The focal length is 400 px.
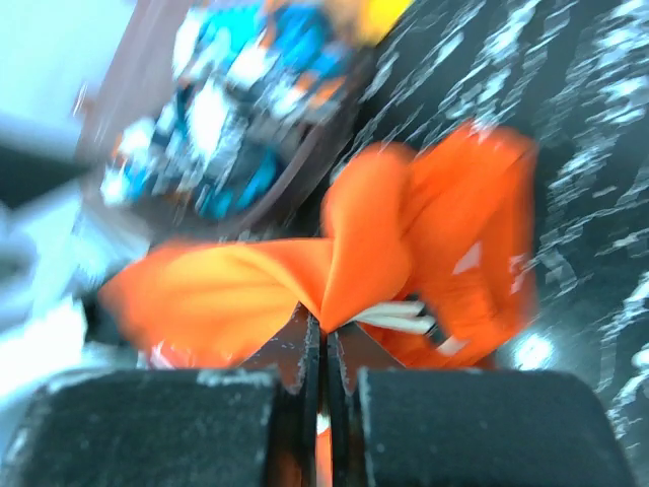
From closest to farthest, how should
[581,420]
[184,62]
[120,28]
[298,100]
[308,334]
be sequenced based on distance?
[581,420], [308,334], [298,100], [184,62], [120,28]

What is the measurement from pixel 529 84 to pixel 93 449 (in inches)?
18.73

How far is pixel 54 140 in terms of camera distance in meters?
0.564

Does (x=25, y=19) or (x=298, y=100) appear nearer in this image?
(x=298, y=100)

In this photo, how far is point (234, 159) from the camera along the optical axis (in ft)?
1.320

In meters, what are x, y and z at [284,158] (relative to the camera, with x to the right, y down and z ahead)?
(-0.046, -0.093, 0.416)

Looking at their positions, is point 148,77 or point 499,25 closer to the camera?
point 499,25

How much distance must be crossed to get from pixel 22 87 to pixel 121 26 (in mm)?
153

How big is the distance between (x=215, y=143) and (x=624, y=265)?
39.7 cm

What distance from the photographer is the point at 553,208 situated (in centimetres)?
37.9

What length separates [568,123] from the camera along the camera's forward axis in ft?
1.266

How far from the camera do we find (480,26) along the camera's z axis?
43.7cm

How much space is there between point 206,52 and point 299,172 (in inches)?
5.79

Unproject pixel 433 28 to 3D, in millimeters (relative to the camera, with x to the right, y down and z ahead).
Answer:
(123, -256, 460)

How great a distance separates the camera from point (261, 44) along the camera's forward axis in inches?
13.63

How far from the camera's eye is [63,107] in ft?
1.809

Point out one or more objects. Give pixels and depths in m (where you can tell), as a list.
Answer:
- patterned shorts (234,133): 0.399 m
- plain orange shorts (406,233)

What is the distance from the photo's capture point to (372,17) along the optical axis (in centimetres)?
48.0
